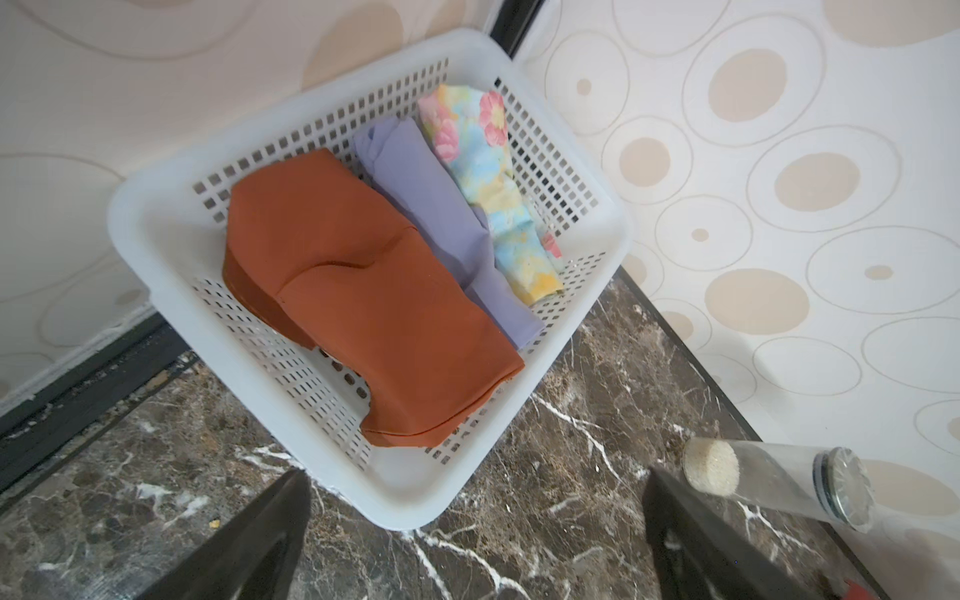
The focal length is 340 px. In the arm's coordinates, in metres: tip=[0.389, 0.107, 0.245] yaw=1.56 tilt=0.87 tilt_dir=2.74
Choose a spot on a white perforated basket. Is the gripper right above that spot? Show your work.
White perforated basket: pixel (406, 499)
Spot straight below the gripper: (383, 447)
Gap right in the picture ~ 0.013 m
Gap up in the picture ~ -0.028 m
Picture right, in the arm's axes = (cos(yaw), sin(yaw)) = (cos(1.56), sin(1.56)) = (0.011, 1.000)
Picture up, in the arm's axes = (-sin(yaw), cos(yaw)) = (-1.000, 0.011)
Move = gap right * picture right + gap up * picture up = 0.013 * (0.011, 1.000) + (-0.028) * (-1.000, 0.011) = (0.028, 0.013) m
New position = tip + move = (0.389, 0.107) + (0.028, 0.013) = (0.417, 0.120) m
Distance to move = sqrt(0.028**2 + 0.013**2) = 0.031 m
Lined up (within 0.02 m)? 0.031 >= 0.02, so no
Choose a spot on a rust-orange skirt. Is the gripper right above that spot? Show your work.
Rust-orange skirt: pixel (364, 290)
Spot straight below the gripper: (383, 447)
Gap right in the picture ~ -0.025 m
Gap up in the picture ~ 0.096 m
Picture right, in the arm's axes = (cos(yaw), sin(yaw)) = (cos(1.56), sin(1.56)) = (0.011, 1.000)
Picture up, in the arm's axes = (-sin(yaw), cos(yaw)) = (-1.000, 0.011)
Move = gap right * picture right + gap up * picture up = -0.025 * (0.011, 1.000) + 0.096 * (-1.000, 0.011) = (-0.096, -0.024) m
New position = tip + move = (0.389, 0.107) + (-0.096, -0.024) = (0.293, 0.083) m
Distance to move = sqrt((-0.096)**2 + (-0.024)**2) = 0.099 m
Lined up (within 0.02 m)? 0.099 >= 0.02, so no
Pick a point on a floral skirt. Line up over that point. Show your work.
Floral skirt: pixel (488, 171)
Spot straight below the gripper: (383, 447)
Gap right in the picture ~ 0.081 m
Gap up in the picture ~ 0.233 m
Picture right, in the arm's axes = (cos(yaw), sin(yaw)) = (cos(1.56), sin(1.56)) = (0.011, 1.000)
Picture up, in the arm's axes = (-sin(yaw), cos(yaw)) = (-1.000, 0.011)
Move = gap right * picture right + gap up * picture up = 0.081 * (0.011, 1.000) + 0.233 * (-1.000, 0.011) = (-0.232, 0.084) m
New position = tip + move = (0.389, 0.107) + (-0.232, 0.084) = (0.157, 0.191) m
Distance to move = sqrt((-0.232)**2 + 0.084**2) = 0.247 m
Lined up to begin with (within 0.02 m)? 0.247 >= 0.02, so no
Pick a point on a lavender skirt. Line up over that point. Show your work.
Lavender skirt: pixel (436, 223)
Spot straight below the gripper: (383, 447)
Gap right in the picture ~ 0.031 m
Gap up in the picture ~ 0.169 m
Picture right, in the arm's axes = (cos(yaw), sin(yaw)) = (cos(1.56), sin(1.56)) = (0.011, 1.000)
Picture up, in the arm's axes = (-sin(yaw), cos(yaw)) = (-1.000, 0.011)
Move = gap right * picture right + gap up * picture up = 0.031 * (0.011, 1.000) + 0.169 * (-1.000, 0.011) = (-0.169, 0.033) m
New position = tip + move = (0.389, 0.107) + (-0.169, 0.033) = (0.220, 0.140) m
Distance to move = sqrt((-0.169)**2 + 0.033**2) = 0.172 m
Lined up to begin with (within 0.02 m)? 0.172 >= 0.02, so no
